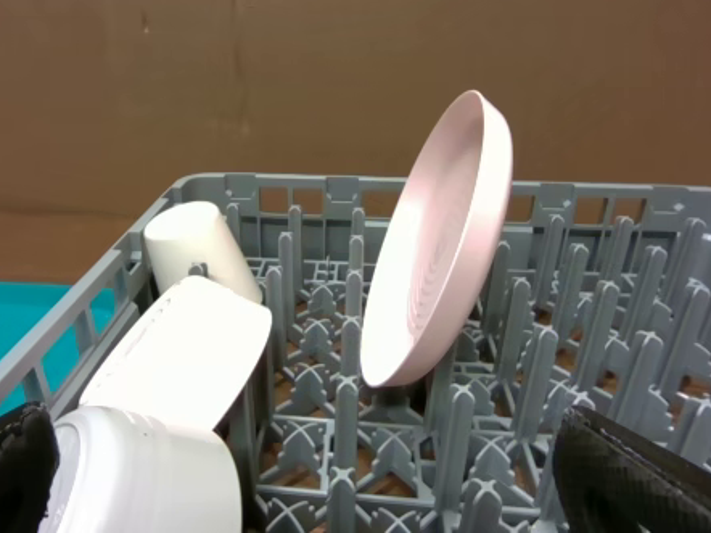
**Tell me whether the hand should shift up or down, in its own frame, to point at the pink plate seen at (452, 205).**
Down.

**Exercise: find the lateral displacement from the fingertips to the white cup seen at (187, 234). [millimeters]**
83 millimeters left.

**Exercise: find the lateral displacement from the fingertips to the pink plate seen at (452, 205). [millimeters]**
97 millimeters right.

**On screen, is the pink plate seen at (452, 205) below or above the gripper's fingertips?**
Above.

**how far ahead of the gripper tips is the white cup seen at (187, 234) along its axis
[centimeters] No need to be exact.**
~26 centimeters.

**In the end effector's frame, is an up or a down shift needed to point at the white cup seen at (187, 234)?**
Down.

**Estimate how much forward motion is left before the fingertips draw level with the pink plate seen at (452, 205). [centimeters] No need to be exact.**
~25 centimeters.

